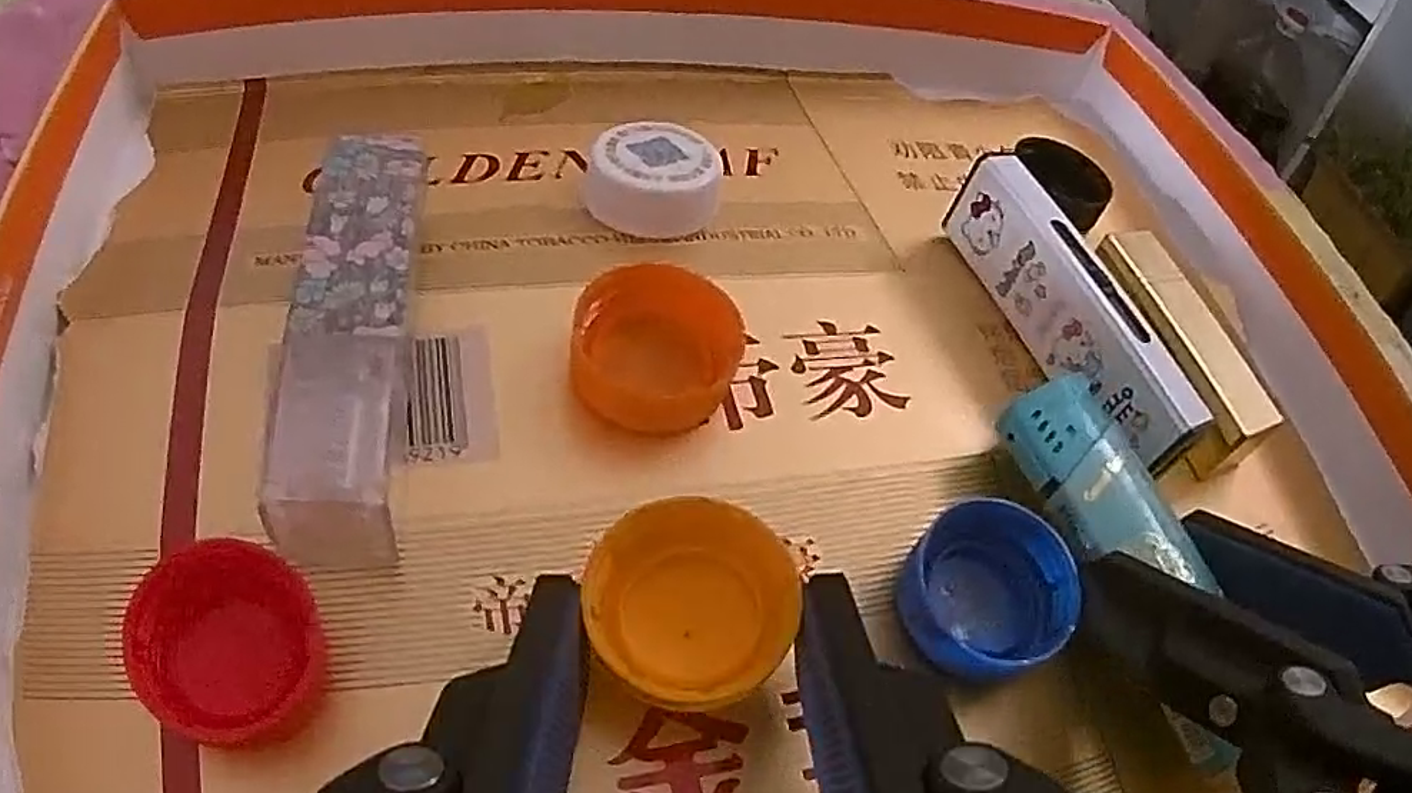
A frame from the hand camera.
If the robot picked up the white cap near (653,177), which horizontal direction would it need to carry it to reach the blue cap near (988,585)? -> right
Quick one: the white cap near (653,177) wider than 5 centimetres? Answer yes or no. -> no
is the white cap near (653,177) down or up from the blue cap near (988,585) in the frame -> up
